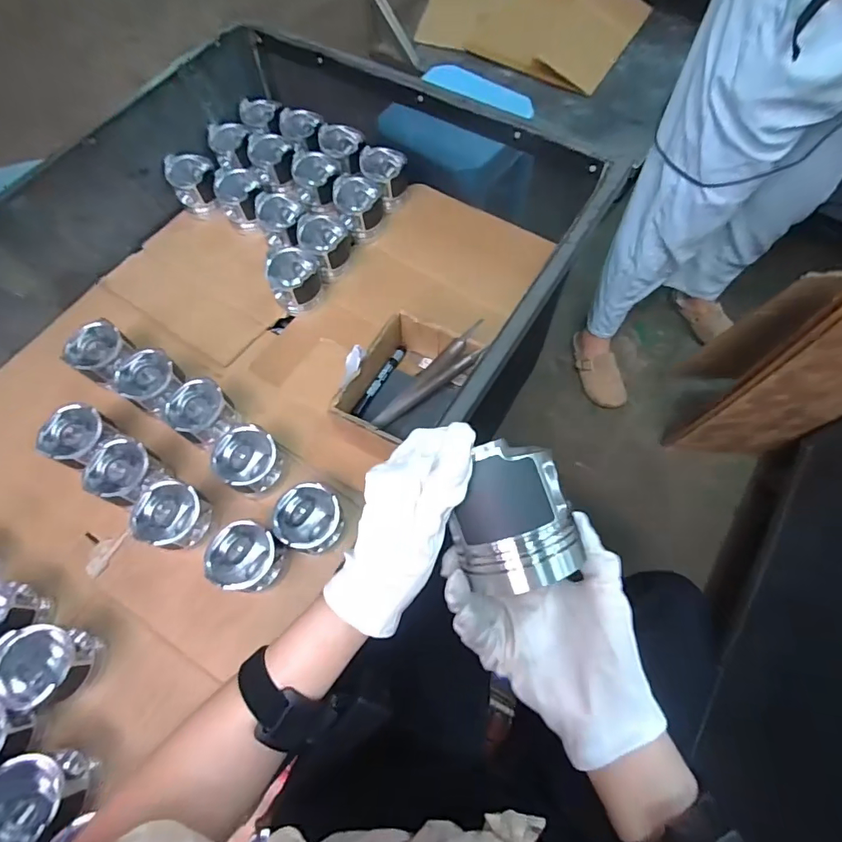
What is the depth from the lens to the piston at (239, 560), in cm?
60.4
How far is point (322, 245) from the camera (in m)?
0.770
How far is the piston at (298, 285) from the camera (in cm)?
78.4
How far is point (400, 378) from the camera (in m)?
0.649
